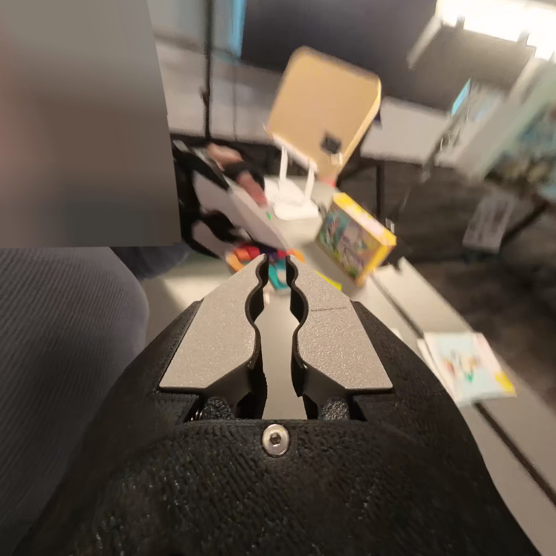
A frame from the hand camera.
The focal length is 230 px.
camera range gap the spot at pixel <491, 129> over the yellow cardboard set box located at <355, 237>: 11.1 ft
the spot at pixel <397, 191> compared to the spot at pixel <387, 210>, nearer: the spot at pixel <387, 210>
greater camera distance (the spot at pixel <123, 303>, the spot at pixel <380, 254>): the spot at pixel <380, 254>
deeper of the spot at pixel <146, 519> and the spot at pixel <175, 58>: the spot at pixel <175, 58>
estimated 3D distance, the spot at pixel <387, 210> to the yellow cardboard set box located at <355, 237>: 7.6 ft
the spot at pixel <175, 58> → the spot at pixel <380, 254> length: 9.2 ft
